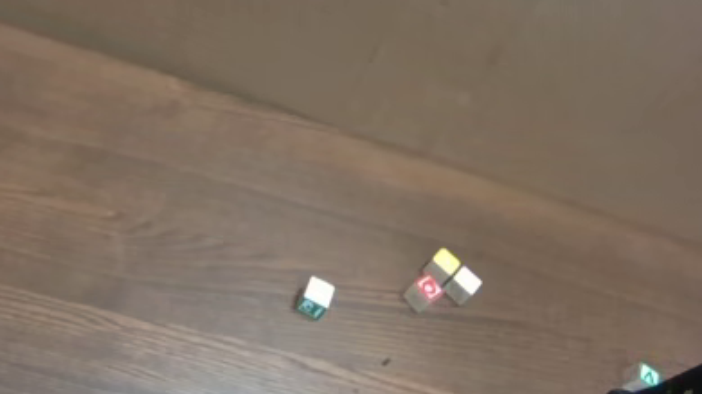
Is point <443, 333> or is point <467, 103> the farther one from the camera?
=> point <467, 103>
Is point <371, 375> or is point <499, 272> the farther one from the camera?
=> point <499, 272>
How far away does point <533, 31> sit from the point where this was shot (centimeters)? Number only.
=> 76.6
If I'm looking through this camera, how far away is point <692, 31> (centimeters)? Number only.
=> 76.7
From the viewpoint of this shot, is point <416, 310> under 30 cm away? Answer yes or no.
=> No.
Estimate the real-world distance between point <692, 31> and point <416, 310>. I need it in centimeters. Number only.
=> 47.9
Not the pixel distance, the real one: how far is point <499, 272> from point <371, 375> (centimeters)? Number only.
=> 27.1
